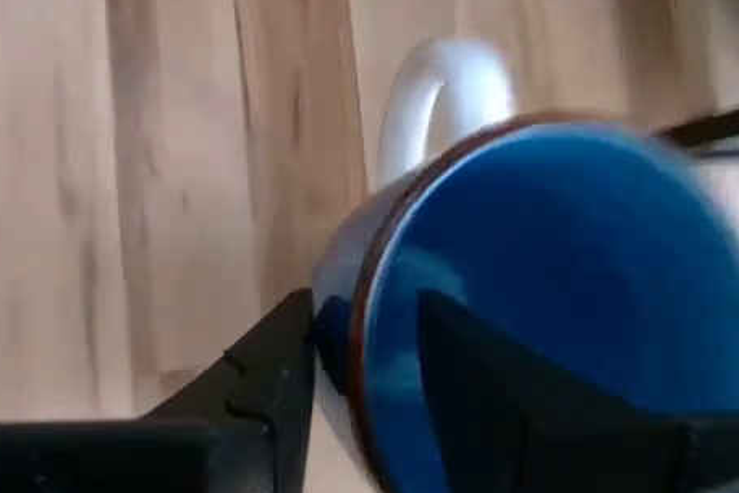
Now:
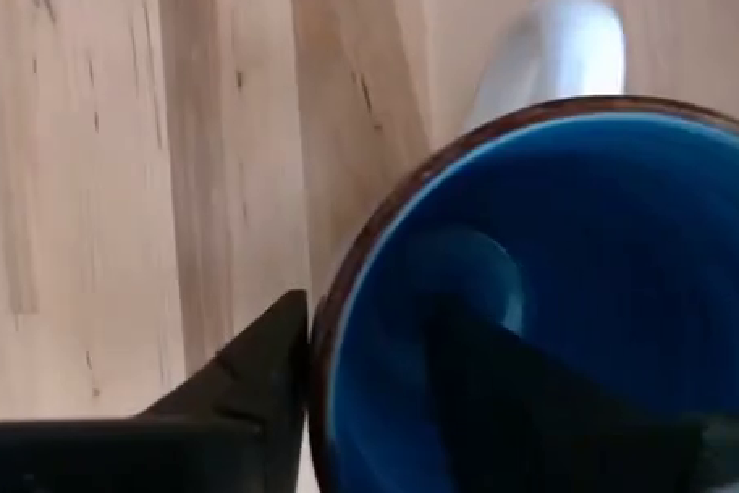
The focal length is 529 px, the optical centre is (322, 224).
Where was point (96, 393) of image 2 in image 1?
out of view
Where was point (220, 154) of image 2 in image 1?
out of view
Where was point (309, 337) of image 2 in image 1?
on the gripper
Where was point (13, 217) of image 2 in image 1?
out of view
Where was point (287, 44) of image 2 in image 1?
out of view
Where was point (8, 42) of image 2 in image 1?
out of view
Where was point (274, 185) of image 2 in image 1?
out of view
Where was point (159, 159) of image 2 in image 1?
out of view
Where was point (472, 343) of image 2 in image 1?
on the gripper
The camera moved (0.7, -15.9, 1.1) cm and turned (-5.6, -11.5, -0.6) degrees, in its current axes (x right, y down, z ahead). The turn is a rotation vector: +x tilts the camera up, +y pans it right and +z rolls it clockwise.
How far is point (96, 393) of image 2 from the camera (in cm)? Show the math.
Match in image 1: out of view, so can't triangulate
Depth ≈ 17.5 cm
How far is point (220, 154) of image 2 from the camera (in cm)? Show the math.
Match in image 1: out of view, so can't triangulate
Depth ≈ 17.5 cm
